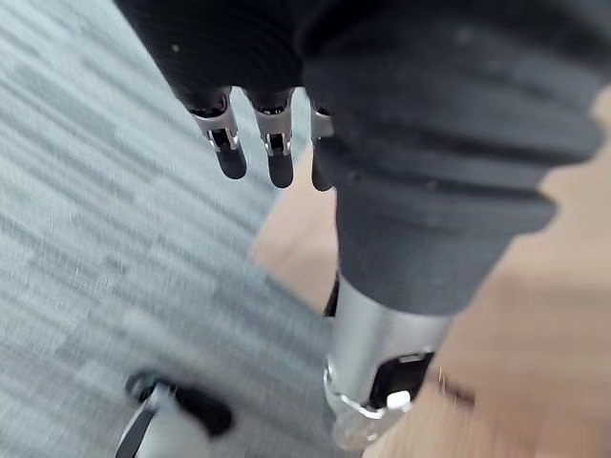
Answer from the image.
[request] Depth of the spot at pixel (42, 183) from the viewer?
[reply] 566 mm
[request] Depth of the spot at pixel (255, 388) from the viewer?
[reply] 580 mm
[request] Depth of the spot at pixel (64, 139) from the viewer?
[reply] 606 mm
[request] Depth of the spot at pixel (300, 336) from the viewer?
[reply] 641 mm
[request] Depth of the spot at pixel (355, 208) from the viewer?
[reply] 61 mm
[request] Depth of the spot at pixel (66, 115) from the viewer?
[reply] 622 mm
